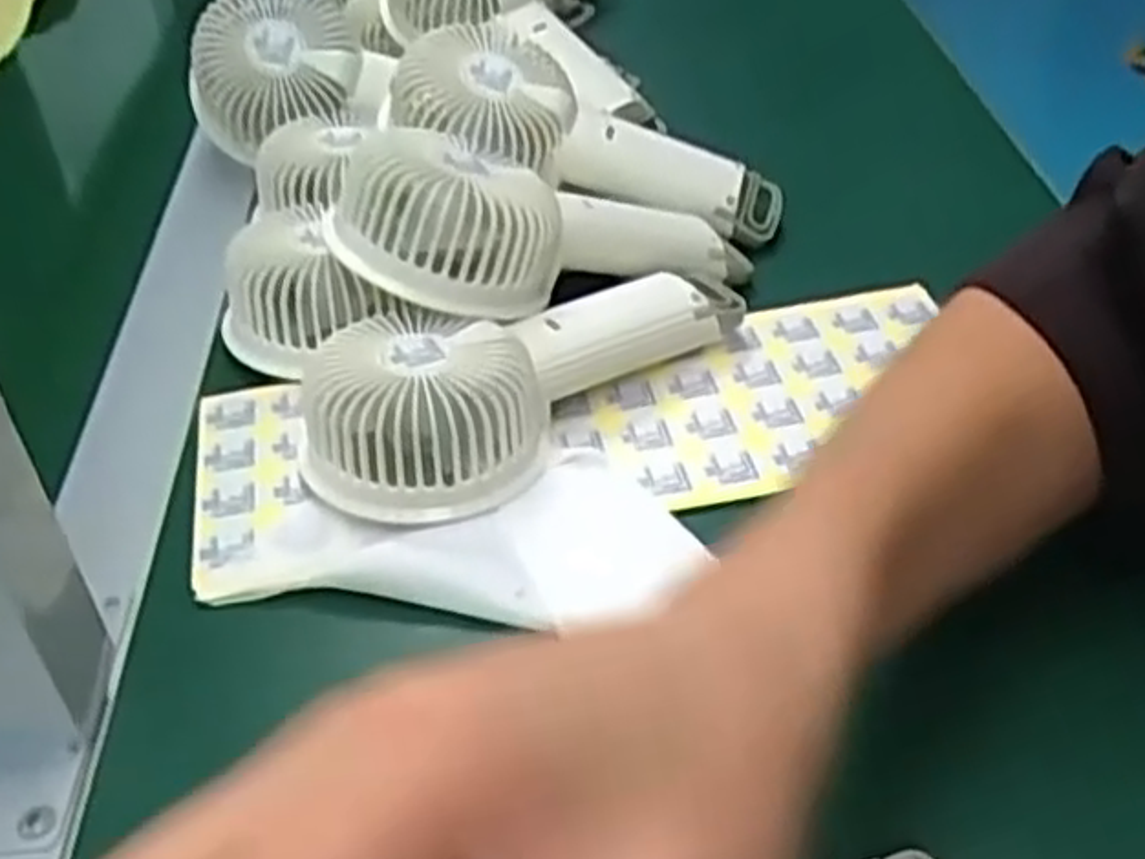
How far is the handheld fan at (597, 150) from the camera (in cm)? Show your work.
Opposite edges: (401, 56), (782, 198)
True size ≈ 18.7 cm
Apparent size = √((782 - 401)² + (198 - 56)²) = 407 px
Focal length ≈ 1190 px
Distance = focal length × true size / apparent size = 1190 × 18.7 / 407 = 54.7 cm
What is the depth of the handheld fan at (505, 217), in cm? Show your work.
Opposite edges: (350, 154), (743, 283)
True size ≈ 16.8 cm
Apparent size = √((743 - 350)² + (283 - 154)²) = 414 px
Distance = focal length × true size / apparent size = 1190 × 16.8 / 414 = 48.3 cm
